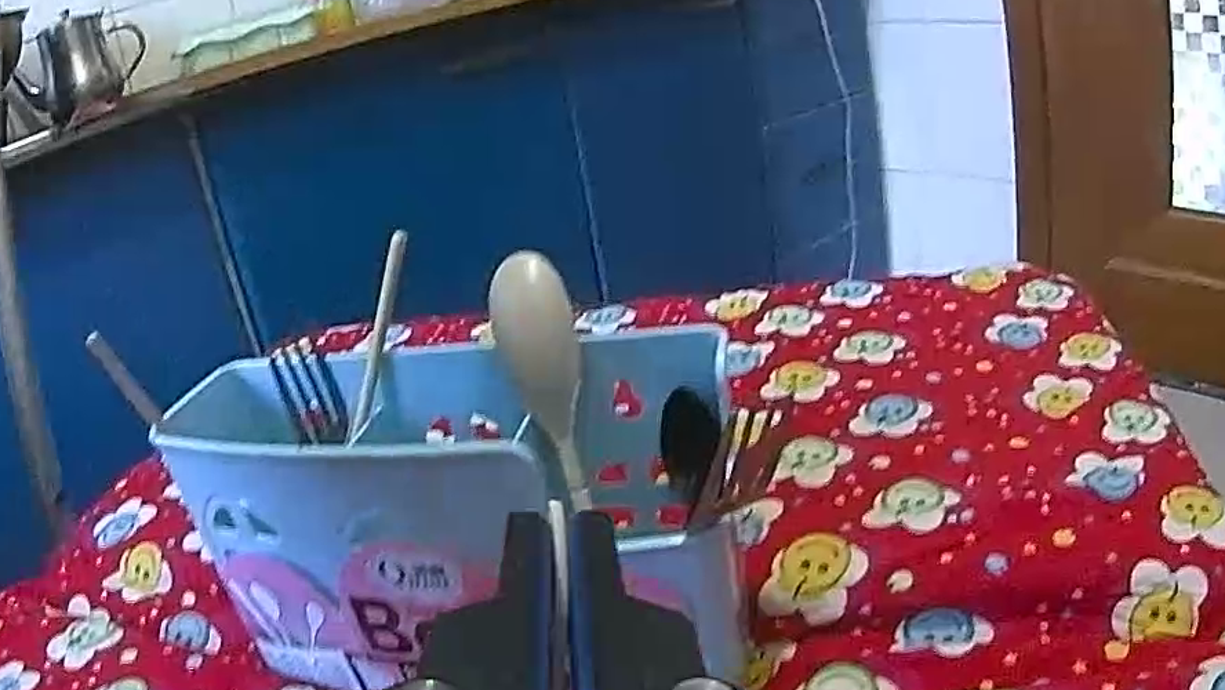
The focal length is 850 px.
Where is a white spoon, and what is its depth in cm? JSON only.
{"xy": [538, 331], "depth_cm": 26.7}
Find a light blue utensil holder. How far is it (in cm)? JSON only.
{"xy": [342, 525], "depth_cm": 24.7}
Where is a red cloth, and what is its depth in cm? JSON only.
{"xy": [1032, 607], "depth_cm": 25.8}
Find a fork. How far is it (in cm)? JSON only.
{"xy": [308, 393], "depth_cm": 30.7}
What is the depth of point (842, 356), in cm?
43.7
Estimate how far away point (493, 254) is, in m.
1.017
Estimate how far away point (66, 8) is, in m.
1.048
